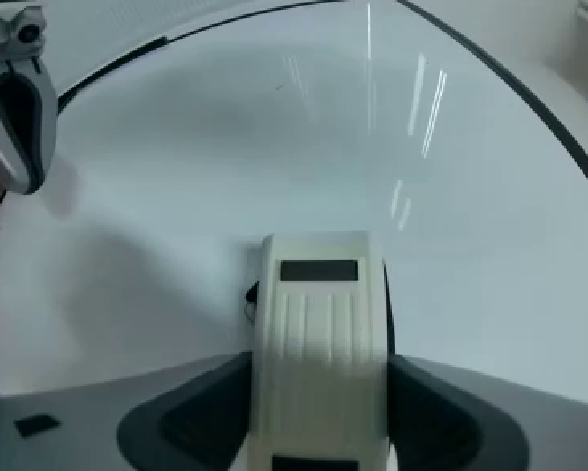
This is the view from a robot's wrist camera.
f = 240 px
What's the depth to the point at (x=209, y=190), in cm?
18.2 centimetres.
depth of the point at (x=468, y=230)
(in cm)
12.8 centimetres.
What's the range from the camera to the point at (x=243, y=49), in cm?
32.9 centimetres.
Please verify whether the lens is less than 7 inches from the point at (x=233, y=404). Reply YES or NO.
YES.
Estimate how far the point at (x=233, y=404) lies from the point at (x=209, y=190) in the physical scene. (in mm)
149 millimetres.
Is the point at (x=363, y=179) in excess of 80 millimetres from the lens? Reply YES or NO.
YES.
